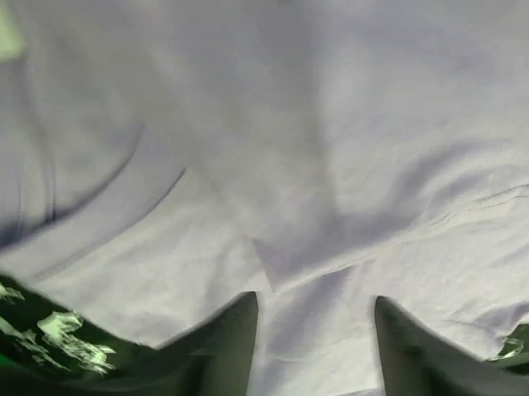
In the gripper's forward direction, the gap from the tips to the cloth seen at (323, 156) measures 5.3cm.
